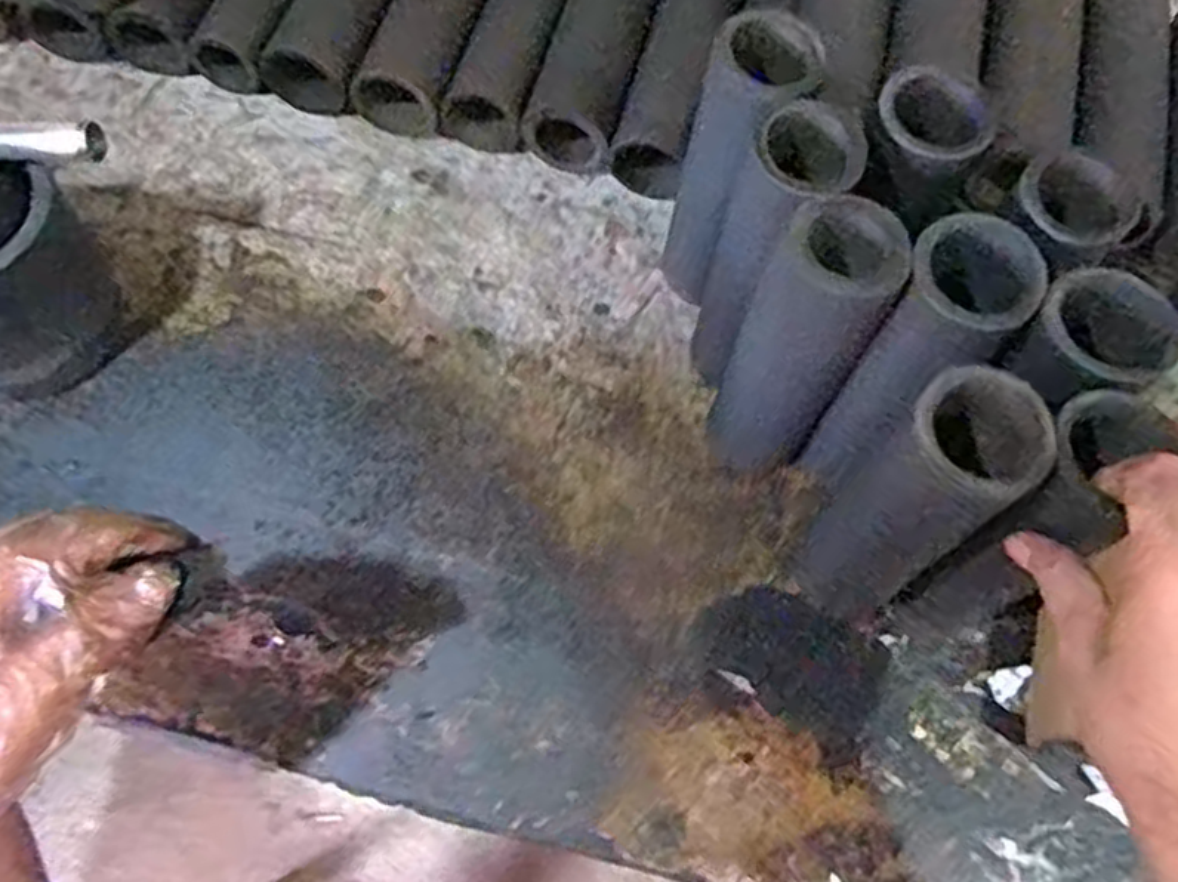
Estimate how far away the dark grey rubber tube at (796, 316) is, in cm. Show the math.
Edge pixels: (875, 204), (726, 465)
True span ≈ 14.4 cm
Apparent span = √((875 − 726)² + (465 − 204)²) = 301 px
Focal length ≈ 980 px
Distance from the camera = focal length × true span / apparent span = 980 × 14.4 / 301 = 46.9 cm
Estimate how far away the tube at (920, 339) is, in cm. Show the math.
Edge pixels: (983, 213), (836, 482)
True span ≈ 14.6 cm
Apparent span = √((983 − 836)² + (482 − 213)²) = 307 px
Distance from the camera = focal length × true span / apparent span = 980 × 14.6 / 307 = 46.6 cm
